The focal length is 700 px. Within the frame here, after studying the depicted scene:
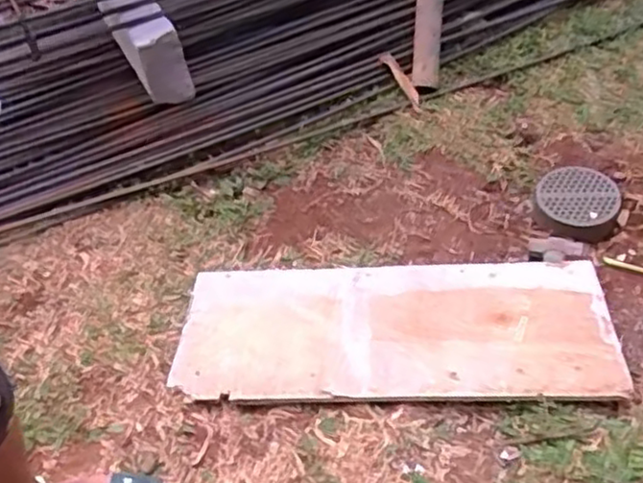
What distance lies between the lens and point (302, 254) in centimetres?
143.0

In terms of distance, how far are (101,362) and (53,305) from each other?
19.7cm

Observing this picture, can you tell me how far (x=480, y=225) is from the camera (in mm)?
1456

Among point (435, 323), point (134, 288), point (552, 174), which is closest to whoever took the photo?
point (435, 323)

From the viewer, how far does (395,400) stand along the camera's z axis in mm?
1104

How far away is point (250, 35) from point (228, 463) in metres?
1.327

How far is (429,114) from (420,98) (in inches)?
2.38

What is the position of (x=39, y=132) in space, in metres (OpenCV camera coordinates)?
(-0.713, -0.277, 1.763)

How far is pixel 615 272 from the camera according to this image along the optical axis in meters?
1.311

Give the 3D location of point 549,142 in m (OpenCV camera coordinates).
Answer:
(0.530, -0.230, 1.616)

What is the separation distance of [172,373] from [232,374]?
103 millimetres

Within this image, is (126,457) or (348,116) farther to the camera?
(348,116)

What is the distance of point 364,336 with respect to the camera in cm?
120.3

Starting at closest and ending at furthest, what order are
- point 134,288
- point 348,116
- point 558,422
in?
point 558,422
point 134,288
point 348,116

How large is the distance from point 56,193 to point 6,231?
14.3cm

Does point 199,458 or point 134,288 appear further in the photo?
point 134,288

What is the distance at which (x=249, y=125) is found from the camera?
1782mm

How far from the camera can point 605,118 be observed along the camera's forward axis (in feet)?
5.274

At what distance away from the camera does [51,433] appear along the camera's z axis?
3.725ft

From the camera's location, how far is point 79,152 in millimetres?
1688

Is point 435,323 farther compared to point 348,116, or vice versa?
point 348,116

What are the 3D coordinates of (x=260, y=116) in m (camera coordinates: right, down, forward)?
(-0.154, -0.315, 1.756)

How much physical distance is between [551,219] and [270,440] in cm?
75.3
